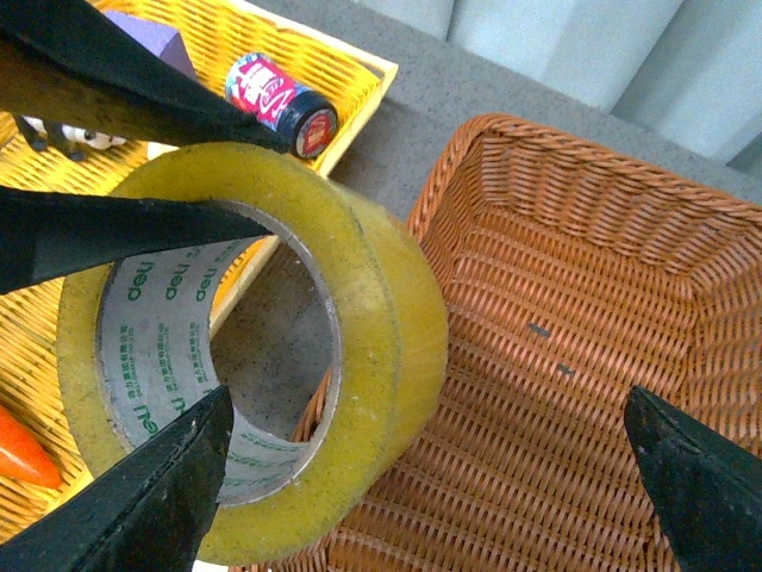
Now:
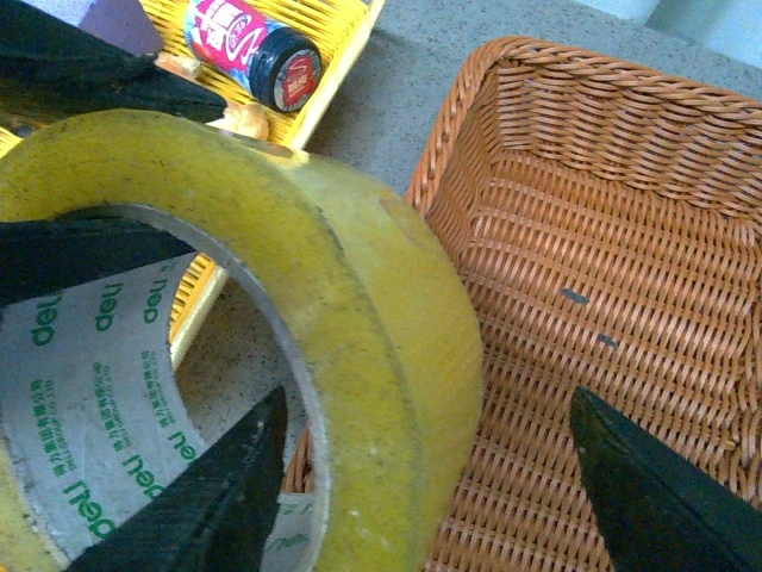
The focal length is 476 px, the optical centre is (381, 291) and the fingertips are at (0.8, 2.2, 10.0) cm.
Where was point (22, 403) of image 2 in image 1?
[113, 340]
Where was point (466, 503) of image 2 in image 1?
[410, 489]
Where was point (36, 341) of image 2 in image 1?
[129, 296]
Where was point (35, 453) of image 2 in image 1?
[117, 378]
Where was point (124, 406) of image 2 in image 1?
[174, 361]
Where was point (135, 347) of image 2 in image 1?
[187, 317]
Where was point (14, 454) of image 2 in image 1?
[106, 375]
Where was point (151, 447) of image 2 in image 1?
[191, 395]
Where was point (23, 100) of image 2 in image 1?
[171, 132]
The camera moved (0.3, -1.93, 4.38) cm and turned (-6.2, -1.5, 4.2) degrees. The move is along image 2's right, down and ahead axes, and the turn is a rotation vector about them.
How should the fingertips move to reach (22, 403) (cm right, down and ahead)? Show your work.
Match in image 1: (113, 340)
Lens distortion: small
Corrected for the turn = (113, 340) rotated by (6.2, 1.5, -4.2) degrees = (133, 307)
Parallax in x = 133 - 22 = 111 px
Pixels from centre = 133 - 381 = -248 px
Depth = (focal length * move right - pixels from centre * move ahead) / parallax = (476 * 0.3 - (-248) * 4.38) / 111 = (142.8 - (-1086.24)) / 111 = 1229.04 / 111 = 11.1 cm
Right of the camera = (x - centre x) * depth / focal length = (22 - 381) * 11.1 / 476 = -8.4 cm
Down from the camera = (y - centre y) * depth / focal length = (403 - 291) * 11.1 / 476 = 2.6 cm
From the fingertips = (right, down, depth) - fingertips = (-8.4, 2.6, 11.1) - (0.8, 2.2, 10.0) = (-9.2, 0.4, 1.1) cm
Would closing now pinch that exact spot? no
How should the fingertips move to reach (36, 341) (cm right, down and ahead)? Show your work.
Match in image 1: (129, 296)
Lens distortion: small
Corrected for the turn = (129, 296) rotated by (6.2, 1.5, -4.2) degrees = (143, 263)
Parallax in x = 143 - 36 = 107 px
Pixels from centre = 143 - 381 = -238 px
Depth = (focal length * move right - pixels from centre * move ahead) / parallax = (476 * 0.3 - (-238) * 4.38) / 107 = (142.8 - (-1042.44)) / 107 = 1185.24 / 107 = 11.1 cm
Right of the camera = (x - centre x) * depth / focal length = (36 - 381) * 11.1 / 476 = -8.0 cm
Down from the camera = (y - centre y) * depth / focal length = (341 - 291) * 11.1 / 476 = 1.2 cm
From the fingertips = (right, down, depth) - fingertips = (-8.0, 1.2, 11.1) - (0.8, 2.2, 10.0) = (-8.8, -1.0, 1.1) cm
Would closing now pinch that exact spot? no
